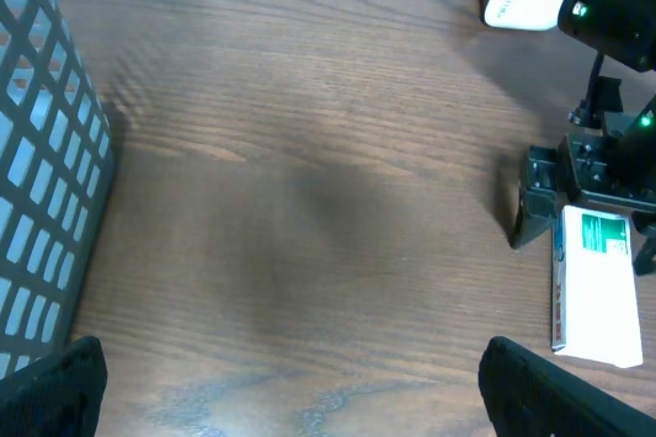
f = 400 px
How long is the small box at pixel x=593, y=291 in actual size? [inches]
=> 4.7 inches
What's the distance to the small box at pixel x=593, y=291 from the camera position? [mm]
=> 311 millimeters
